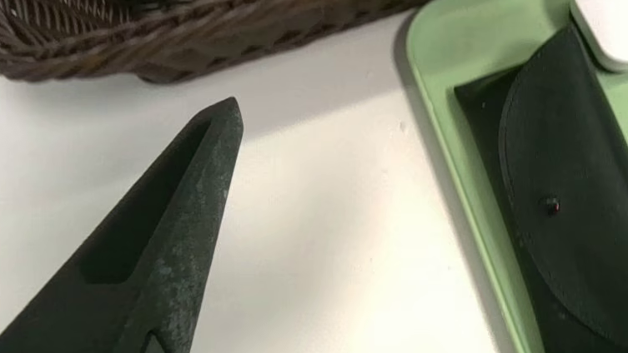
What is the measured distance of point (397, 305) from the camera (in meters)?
0.277

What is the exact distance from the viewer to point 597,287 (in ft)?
0.749

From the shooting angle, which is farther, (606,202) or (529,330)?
(529,330)

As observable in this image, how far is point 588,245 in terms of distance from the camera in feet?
0.762

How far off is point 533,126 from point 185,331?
0.687ft

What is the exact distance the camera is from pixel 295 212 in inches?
11.87

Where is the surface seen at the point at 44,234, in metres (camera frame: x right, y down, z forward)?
(-0.147, 0.031, 0.327)

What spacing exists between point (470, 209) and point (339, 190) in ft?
0.239

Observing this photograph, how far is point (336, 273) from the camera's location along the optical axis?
28.8 centimetres

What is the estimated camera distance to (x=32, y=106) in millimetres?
352

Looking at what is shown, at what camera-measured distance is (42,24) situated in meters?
0.272

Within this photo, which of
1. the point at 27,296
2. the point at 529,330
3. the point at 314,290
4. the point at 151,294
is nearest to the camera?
the point at 151,294

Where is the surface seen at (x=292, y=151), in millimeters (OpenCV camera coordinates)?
(-11, -14, 311)

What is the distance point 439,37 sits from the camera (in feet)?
1.000

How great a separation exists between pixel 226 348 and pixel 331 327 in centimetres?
5.4

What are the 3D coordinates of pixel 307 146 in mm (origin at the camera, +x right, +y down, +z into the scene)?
(-2, -18, 311)

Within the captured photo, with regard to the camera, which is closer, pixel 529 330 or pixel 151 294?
pixel 151 294

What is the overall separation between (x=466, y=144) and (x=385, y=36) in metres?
0.086

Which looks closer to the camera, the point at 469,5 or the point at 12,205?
the point at 469,5

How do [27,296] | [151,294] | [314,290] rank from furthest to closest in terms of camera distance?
[27,296] > [314,290] > [151,294]

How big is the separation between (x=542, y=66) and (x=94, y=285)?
0.237 meters

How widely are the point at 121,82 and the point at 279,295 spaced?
164mm

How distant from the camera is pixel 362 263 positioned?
28.7 centimetres
